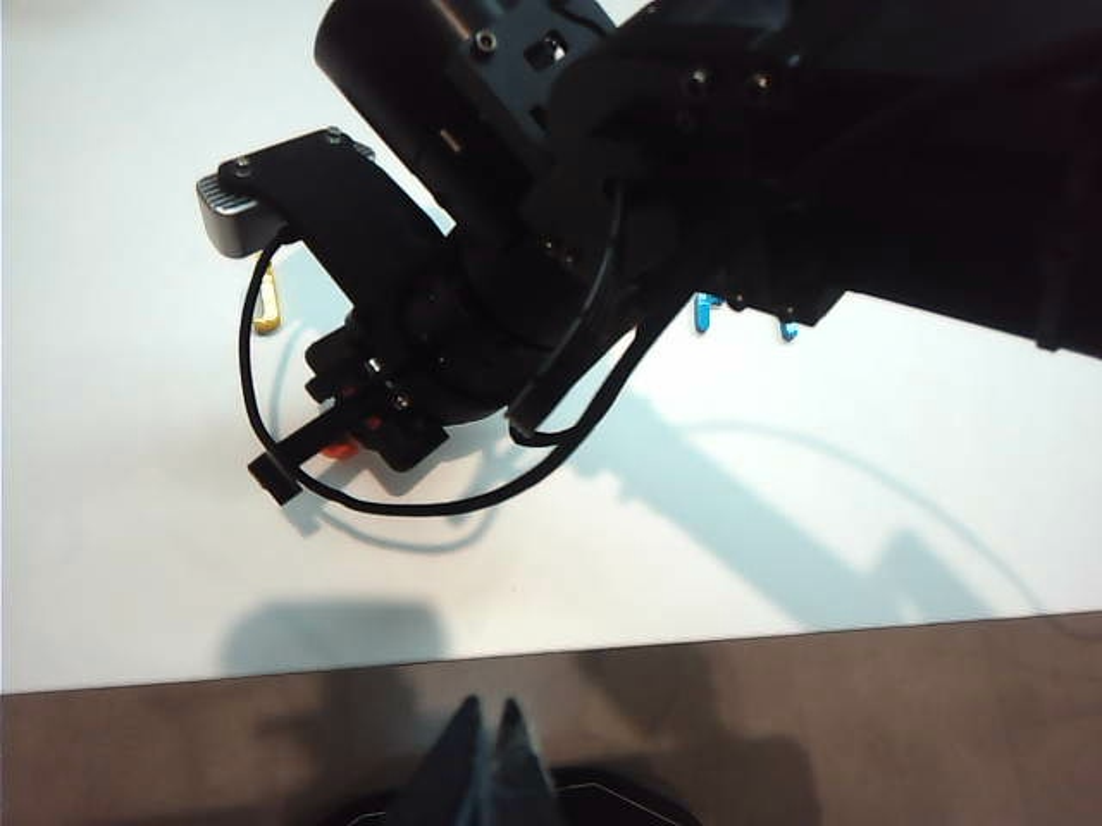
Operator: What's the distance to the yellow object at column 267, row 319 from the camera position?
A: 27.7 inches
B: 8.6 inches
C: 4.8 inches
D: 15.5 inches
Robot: D
